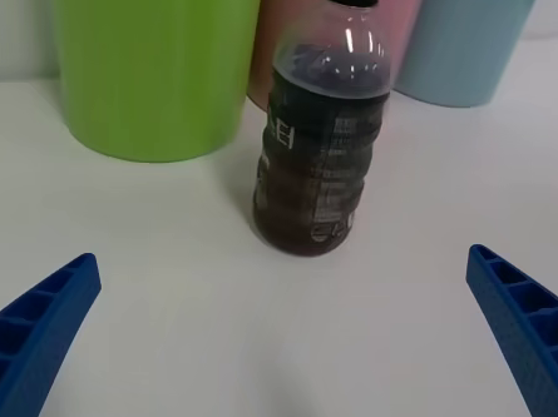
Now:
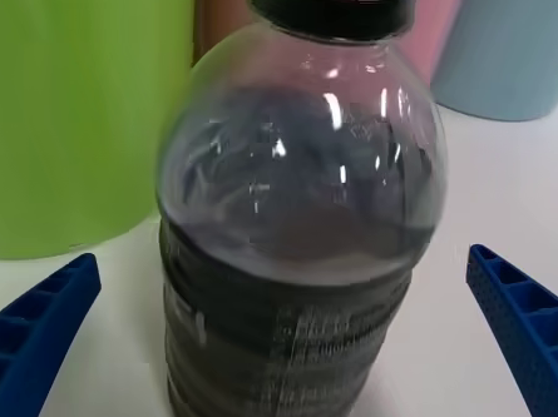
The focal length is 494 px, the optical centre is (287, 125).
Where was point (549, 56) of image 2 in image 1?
[479, 60]
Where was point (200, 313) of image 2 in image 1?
[292, 127]
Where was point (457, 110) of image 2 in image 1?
[420, 99]
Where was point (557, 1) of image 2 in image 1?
[479, 22]
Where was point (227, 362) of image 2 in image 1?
[302, 153]
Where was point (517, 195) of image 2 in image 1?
[457, 146]
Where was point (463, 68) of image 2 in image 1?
[422, 68]
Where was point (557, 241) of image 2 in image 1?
[480, 169]
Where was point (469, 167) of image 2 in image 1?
[427, 130]
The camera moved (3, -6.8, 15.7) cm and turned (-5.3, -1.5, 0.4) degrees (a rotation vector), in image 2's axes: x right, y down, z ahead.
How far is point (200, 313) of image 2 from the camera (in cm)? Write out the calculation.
Same point in image 1: (292, 127)
Lens distortion: small
Corrected for the turn = (292, 127) rotated by (5.3, 1.5, -0.4) degrees = (305, 81)
Shift in y = 81 - 313 = -232 px
Pixels from centre = 81 - 125 = -44 px
Depth = (focal length * move down - pixels from centre * move ahead) / shift = (494 * (-6.8) - (-44) * 15.7) / (-232) = (-3359.2 - (-690.8)) / (-232) = -2668.4 / (-232) = 11.5 cm
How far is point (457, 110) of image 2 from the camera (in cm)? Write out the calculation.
Same point in image 1: (420, 99)
Lens distortion: small
Corrected for the turn = (420, 99) rotated by (5.3, 1.5, -0.4) degrees = (435, 51)
Shift in y = 51 - 110 = -59 px
Pixels from centre = 51 - 125 = -74 px
Depth = (focal length * move down - pixels from centre * move ahead) / shift = (494 * (-6.8) - (-74) * 15.7) / (-59) = (-3359.2 - (-1161.8)) / (-59) = -2197.4 / (-59) = 37.2 cm
